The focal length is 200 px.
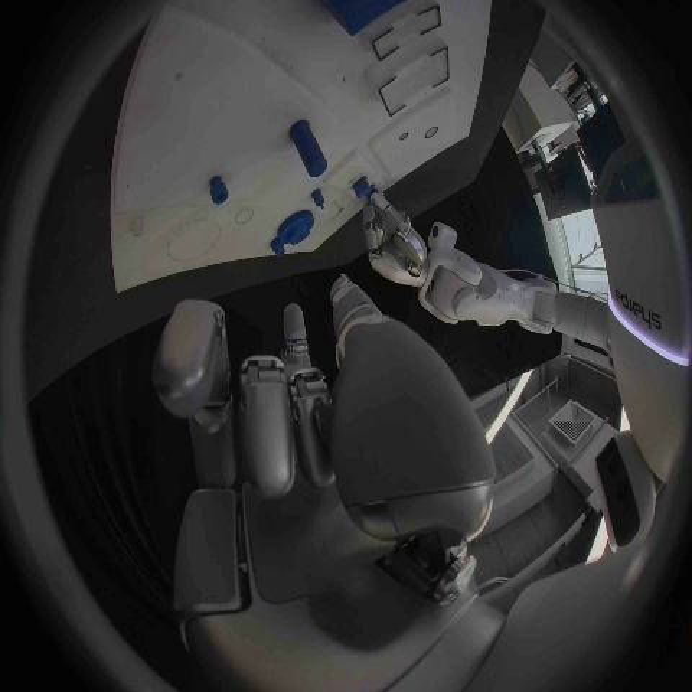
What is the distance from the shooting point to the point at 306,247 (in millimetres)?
404

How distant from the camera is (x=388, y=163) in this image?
0.24m

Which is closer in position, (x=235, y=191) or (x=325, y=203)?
(x=235, y=191)

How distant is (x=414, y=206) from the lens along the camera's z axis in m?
0.53

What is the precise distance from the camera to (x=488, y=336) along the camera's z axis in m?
1.07

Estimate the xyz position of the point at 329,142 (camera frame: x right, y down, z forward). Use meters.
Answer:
(-0.012, -0.170, 0.158)

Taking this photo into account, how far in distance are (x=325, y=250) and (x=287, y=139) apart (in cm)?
39.1

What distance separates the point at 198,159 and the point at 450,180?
594 mm

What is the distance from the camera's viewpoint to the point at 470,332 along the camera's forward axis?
109.2 cm

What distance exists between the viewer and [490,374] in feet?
3.75

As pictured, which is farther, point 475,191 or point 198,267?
point 475,191

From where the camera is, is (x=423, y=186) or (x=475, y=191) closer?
(x=423, y=186)

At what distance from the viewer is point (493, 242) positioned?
3.346ft

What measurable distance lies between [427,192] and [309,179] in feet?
1.35

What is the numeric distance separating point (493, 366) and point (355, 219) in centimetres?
131.4

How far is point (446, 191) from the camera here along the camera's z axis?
49.4cm

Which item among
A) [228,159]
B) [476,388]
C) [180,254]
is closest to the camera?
[228,159]

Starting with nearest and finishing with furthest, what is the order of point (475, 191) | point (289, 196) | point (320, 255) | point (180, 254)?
point (180, 254)
point (289, 196)
point (320, 255)
point (475, 191)

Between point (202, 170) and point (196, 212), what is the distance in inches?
2.30

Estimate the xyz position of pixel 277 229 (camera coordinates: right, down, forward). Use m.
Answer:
(-0.099, -0.144, 0.270)

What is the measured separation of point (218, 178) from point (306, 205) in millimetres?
160

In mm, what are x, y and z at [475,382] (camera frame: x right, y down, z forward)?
(977, 218, 1206)

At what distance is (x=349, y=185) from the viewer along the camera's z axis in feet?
0.80
